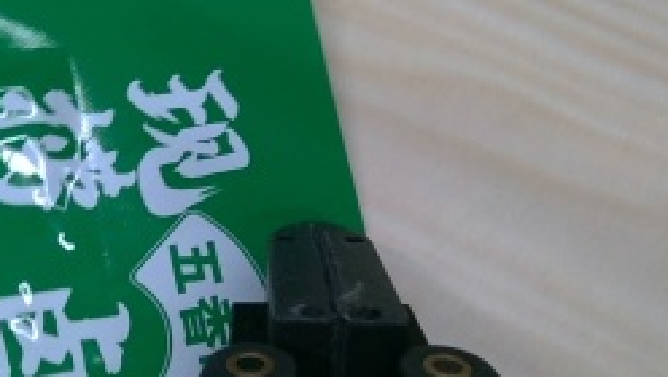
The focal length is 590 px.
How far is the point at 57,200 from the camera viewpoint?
117mm

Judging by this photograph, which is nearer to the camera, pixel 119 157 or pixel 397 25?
pixel 119 157

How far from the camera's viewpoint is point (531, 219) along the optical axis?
0.477 ft

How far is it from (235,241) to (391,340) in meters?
0.06

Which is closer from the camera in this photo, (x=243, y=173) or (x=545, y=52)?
(x=243, y=173)

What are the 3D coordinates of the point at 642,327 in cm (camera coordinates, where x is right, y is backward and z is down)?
(7.1, -14.4, 3.2)

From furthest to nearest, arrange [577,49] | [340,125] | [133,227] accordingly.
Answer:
[577,49], [340,125], [133,227]

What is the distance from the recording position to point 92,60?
0.419 ft

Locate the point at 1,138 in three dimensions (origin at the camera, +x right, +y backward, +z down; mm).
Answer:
(-71, -117, -11)

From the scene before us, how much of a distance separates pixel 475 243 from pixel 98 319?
86 millimetres

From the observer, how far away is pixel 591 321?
0.14 meters

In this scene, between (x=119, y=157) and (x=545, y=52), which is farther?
(x=545, y=52)

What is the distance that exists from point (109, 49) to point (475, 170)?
9.0 cm

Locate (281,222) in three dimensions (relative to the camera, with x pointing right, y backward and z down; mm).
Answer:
(-11, -125, 7)

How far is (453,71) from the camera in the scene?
0.495ft

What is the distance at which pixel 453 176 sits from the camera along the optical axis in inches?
5.65

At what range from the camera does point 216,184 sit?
5.00 inches

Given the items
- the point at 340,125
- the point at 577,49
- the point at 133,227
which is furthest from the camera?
the point at 577,49

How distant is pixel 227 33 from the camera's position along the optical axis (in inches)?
5.45

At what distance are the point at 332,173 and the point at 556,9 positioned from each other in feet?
0.25

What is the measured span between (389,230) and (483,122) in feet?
0.12

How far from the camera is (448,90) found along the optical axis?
149 millimetres
